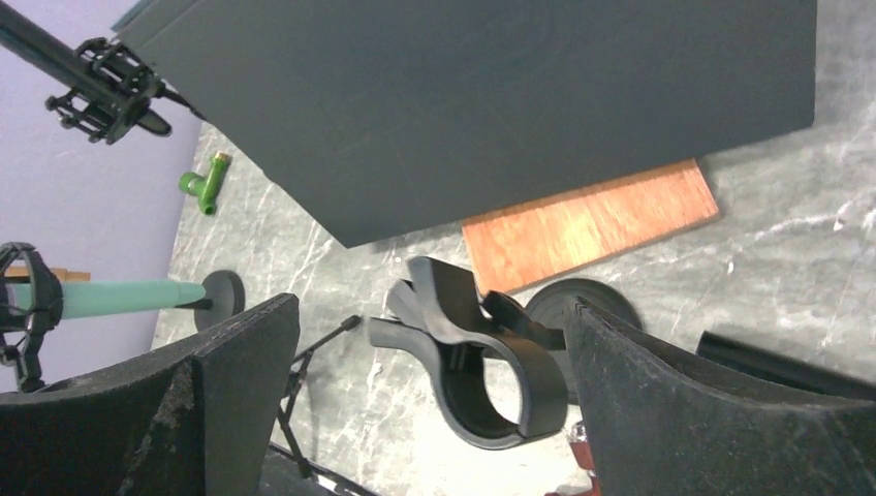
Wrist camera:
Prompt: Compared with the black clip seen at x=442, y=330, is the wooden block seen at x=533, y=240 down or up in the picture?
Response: up

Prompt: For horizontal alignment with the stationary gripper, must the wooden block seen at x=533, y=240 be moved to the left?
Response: yes

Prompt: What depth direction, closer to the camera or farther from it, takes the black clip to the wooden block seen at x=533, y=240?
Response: farther

